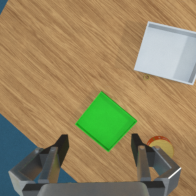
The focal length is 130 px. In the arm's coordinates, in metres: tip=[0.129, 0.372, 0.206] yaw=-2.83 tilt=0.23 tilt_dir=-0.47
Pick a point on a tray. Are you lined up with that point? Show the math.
Tray: at (105, 121)
Spot straight below the gripper: (118, 98)
Offset right in the image ≈ -0.046 m
Offset up in the image ≈ -0.086 m
Image right, in the arm's axes = (cos(yaw), sin(yaw)) = (cos(-2.83), sin(-2.83)) = (-0.952, -0.307)
Image up, in the arm's axes = (-sin(yaw), cos(yaw)) = (0.307, -0.952)
Move = offset right × image right + offset up × image up = -0.046 × (-0.952, -0.307) + (-0.086) × (0.307, -0.952) = (0.017, 0.096) m
Goal = tip + move = (0.129, 0.372) + (0.017, 0.096) = (0.146, 0.468) m
Distance to move = √(0.017² + 0.096²) = 0.097 m
Lined up (within 0.02 m)? 0.097 ≥ 0.02, so no
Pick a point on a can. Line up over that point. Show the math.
Can: at (162, 144)
Spot straight below the gripper: (118, 98)
Offset right in the image ≈ 0.146 m
Offset up in the image ≈ -0.143 m
Image right, in the arm's axes = (cos(yaw), sin(yaw)) = (cos(-2.83), sin(-2.83)) = (-0.952, -0.307)
Image up, in the arm's axes = (-sin(yaw), cos(yaw)) = (0.307, -0.952)
Move = offset right × image right + offset up × image up = 0.146 × (-0.952, -0.307) + (-0.143) × (0.307, -0.952) = (-0.183, 0.091) m
Goal = tip + move = (0.129, 0.372) + (-0.183, 0.091) = (-0.054, 0.463) m
Distance to move = √((-0.183)² + 0.091²) = 0.204 m
Lined up to begin with (within 0.02 m)? 0.204 ≥ 0.02, so no
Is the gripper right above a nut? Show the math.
Nut: at (148, 77)
Spot straight below the gripper: (118, 98)
Offset right in the image ≈ 0.096 m
Offset up in the image ≈ 0.073 m
Image right, in the arm's axes = (cos(yaw), sin(yaw)) = (cos(-2.83), sin(-2.83)) = (-0.952, -0.307)
Image up, in the arm's axes = (-sin(yaw), cos(yaw)) = (0.307, -0.952)
Move = offset right × image right + offset up × image up = 0.096 × (-0.952, -0.307) + 0.073 × (0.307, -0.952) = (-0.069, -0.099) m
Goal = tip + move = (0.129, 0.372) + (-0.069, -0.099) = (0.060, 0.273) m
Distance to move = √((-0.069)² + (-0.099)²) = 0.121 m
Lined up (within 0.02 m)? 0.121 ≥ 0.02, so no
